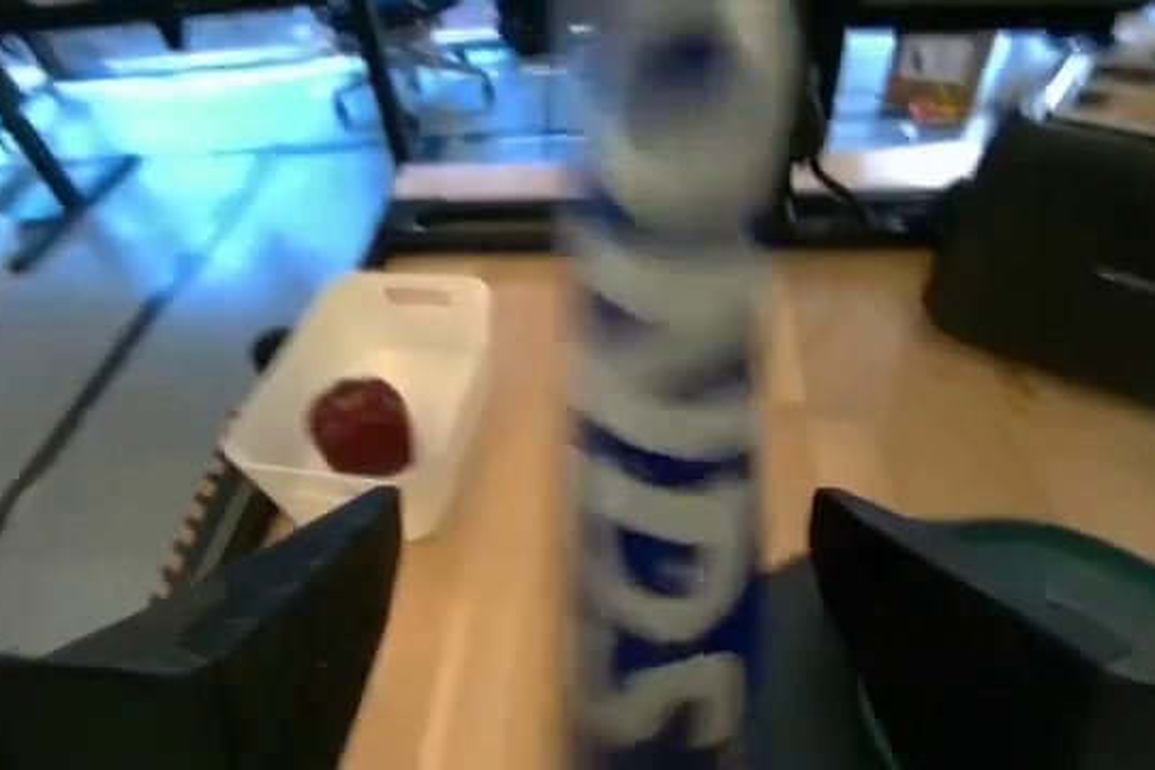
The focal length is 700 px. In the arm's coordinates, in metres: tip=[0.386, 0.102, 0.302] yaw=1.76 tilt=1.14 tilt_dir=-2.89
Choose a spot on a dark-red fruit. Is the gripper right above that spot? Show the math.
Dark-red fruit: at (362, 424)
Where the gripper would land: below the picture
Gap right in the picture ≈ -0.156 m
Gap up in the picture ≈ 0.242 m
Picture right, in the arm's axes = (cos(yaw), sin(yaw)) = (cos(1.76), sin(1.76)) = (-0.188, 0.982)
Picture up, in the arm's axes = (-sin(yaw), cos(yaw)) = (-0.982, -0.188)
Move = gap right × picture right + gap up × picture up = -0.156 × (-0.188, 0.982) + 0.242 × (-0.982, -0.188) = (-0.208, -0.199) m
Target = tip + move = (0.386, 0.102) + (-0.208, -0.199) = (0.178, -0.097) m
Length of the move = √((-0.208)² + (-0.199)²) = 0.288 m
Lined up (within 0.02 m)? 0.288 ≥ 0.02, so no
